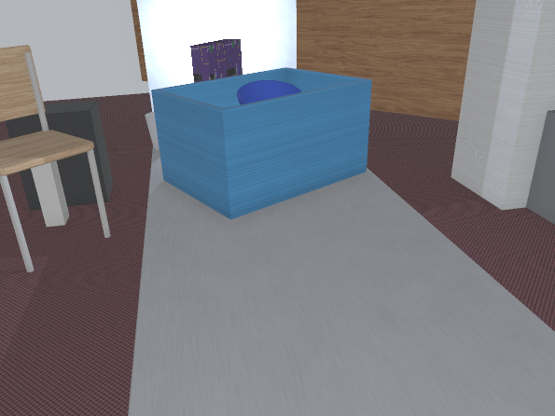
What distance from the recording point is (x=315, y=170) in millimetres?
1063

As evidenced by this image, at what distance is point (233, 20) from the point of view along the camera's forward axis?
1710 millimetres

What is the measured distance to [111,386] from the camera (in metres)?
1.356

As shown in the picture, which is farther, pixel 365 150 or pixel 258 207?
pixel 365 150

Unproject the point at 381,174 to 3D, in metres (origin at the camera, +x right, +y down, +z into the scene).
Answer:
(0.610, -0.196, 2.853)

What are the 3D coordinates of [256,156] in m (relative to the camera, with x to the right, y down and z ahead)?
(-0.043, -0.103, 0.943)

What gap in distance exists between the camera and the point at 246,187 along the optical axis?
0.952m

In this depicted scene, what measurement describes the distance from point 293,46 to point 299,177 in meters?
0.925

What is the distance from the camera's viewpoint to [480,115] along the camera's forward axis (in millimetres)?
2450

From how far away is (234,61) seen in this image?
1400mm

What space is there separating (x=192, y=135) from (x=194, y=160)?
56 mm

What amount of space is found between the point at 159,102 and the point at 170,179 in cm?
18.6

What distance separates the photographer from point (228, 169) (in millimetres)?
911

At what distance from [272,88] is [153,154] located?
0.428 metres

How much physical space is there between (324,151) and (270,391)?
62.9 centimetres

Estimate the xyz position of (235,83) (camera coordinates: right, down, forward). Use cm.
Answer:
(-10.6, -31.3, 119.6)

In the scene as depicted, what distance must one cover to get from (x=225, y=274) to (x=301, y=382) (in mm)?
261

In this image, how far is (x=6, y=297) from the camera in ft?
5.835

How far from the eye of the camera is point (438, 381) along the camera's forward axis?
1.810 feet
